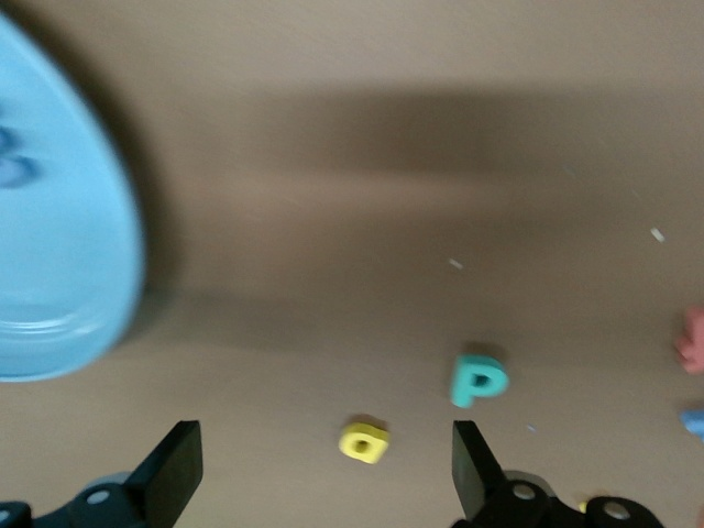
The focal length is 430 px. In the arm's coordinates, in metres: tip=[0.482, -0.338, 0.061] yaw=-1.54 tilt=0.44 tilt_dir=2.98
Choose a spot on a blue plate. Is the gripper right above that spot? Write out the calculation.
Blue plate: pixel (72, 252)
Going straight down, the gripper lands at: (346, 321)
Error right in the picture ~ -0.133 m
Error up in the picture ~ 0.043 m
Picture right, in the arm's axes = (cos(yaw), sin(yaw)) = (cos(-1.54), sin(-1.54)) = (0.031, -1.000)
Picture up, in the arm's axes = (-sin(yaw), cos(yaw)) = (1.000, 0.031)
Move = error right * picture right + error up * picture up = -0.133 * (0.031, -1.000) + 0.043 * (1.000, 0.031) = (0.039, 0.134) m
Target = tip + move = (0.482, -0.338) + (0.039, 0.134) = (0.521, -0.204) m
Length of the move = sqrt(0.039**2 + 0.134**2) = 0.140 m
Lined up (within 0.02 m)? 0.140 >= 0.02, so no
